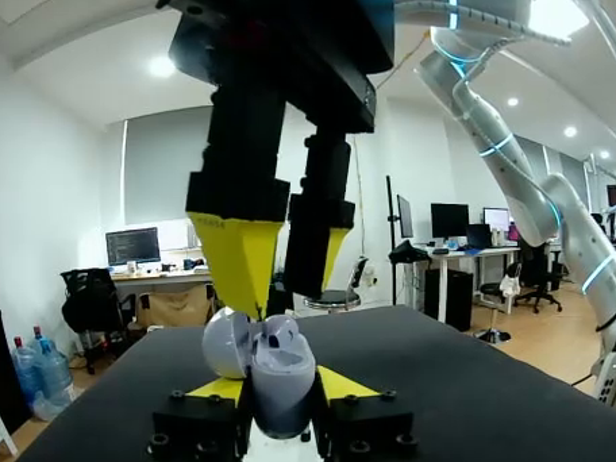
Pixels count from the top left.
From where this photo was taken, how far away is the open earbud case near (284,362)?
approx. 0.097 m
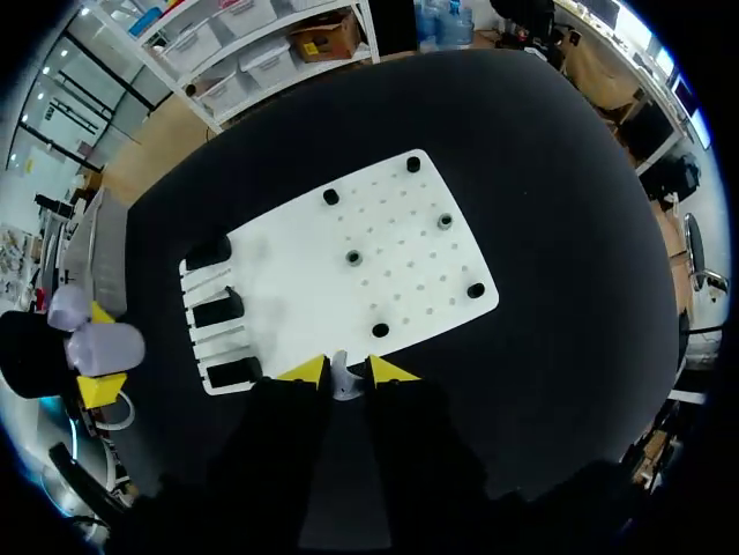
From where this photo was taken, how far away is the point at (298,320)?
approx. 0.198 m
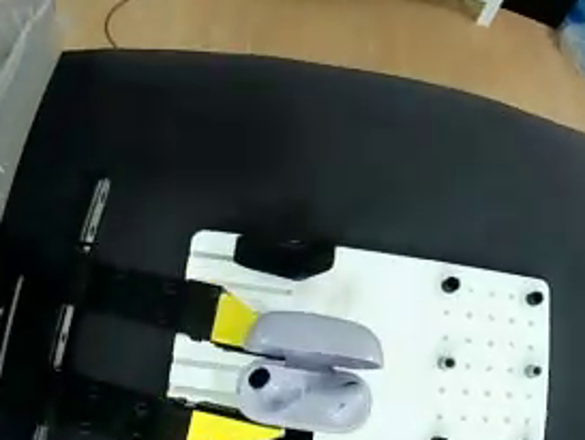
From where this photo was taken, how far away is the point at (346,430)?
approx. 0.144 m
